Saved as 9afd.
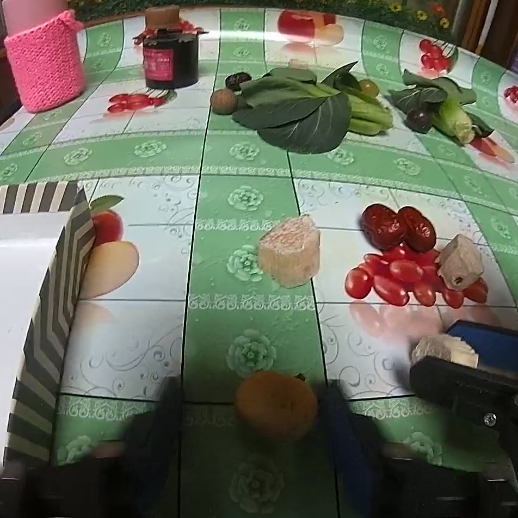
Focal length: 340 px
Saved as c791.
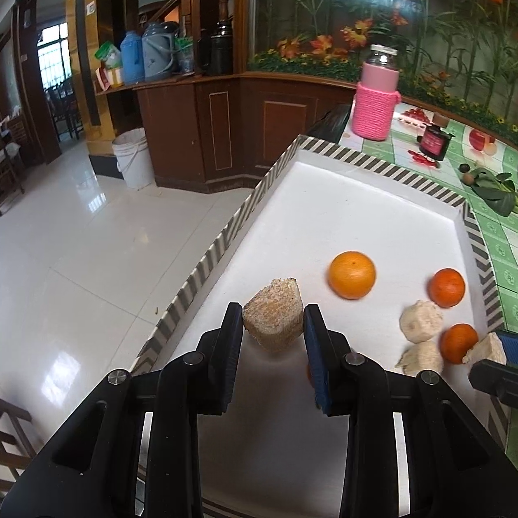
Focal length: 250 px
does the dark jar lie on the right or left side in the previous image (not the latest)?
left

